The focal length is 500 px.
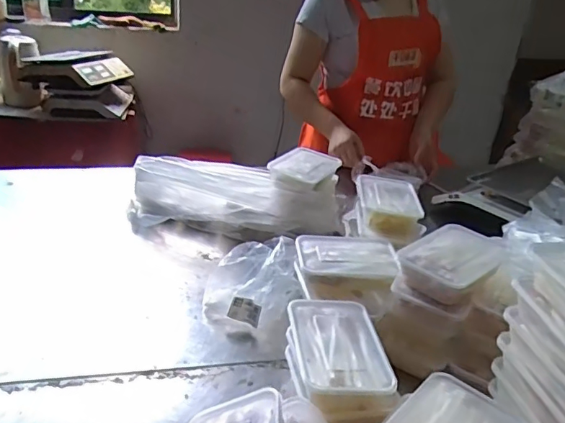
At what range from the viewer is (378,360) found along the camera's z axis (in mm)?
621

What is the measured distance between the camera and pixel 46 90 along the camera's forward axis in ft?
4.842

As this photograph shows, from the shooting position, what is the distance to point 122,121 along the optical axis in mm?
1628

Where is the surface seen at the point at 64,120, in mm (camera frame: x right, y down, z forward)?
(-670, -280, 1506)

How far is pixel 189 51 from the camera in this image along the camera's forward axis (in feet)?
5.716

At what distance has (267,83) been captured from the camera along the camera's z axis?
1845 millimetres

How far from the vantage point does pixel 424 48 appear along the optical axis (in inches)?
48.15

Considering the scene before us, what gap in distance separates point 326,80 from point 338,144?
194 mm

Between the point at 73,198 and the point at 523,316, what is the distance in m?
1.018

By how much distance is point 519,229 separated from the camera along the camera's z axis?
946 millimetres

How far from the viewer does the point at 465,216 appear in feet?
4.557

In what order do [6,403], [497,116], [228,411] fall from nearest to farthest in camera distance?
[228,411], [6,403], [497,116]

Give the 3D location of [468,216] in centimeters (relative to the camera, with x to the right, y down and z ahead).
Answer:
(50.4, 1.5, 139.3)

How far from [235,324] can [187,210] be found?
1.003 ft

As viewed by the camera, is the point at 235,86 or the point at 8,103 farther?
the point at 235,86

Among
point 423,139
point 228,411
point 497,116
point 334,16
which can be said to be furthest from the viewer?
point 497,116

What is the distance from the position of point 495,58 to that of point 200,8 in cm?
101.8

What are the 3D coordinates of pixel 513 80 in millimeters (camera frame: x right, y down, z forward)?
(803, -459, 1799)

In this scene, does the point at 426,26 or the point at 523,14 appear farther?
the point at 523,14

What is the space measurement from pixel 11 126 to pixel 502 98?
1663mm

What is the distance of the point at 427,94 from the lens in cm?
129.1

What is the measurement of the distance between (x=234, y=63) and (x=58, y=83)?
61.4 cm

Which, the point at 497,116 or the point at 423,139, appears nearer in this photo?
the point at 423,139
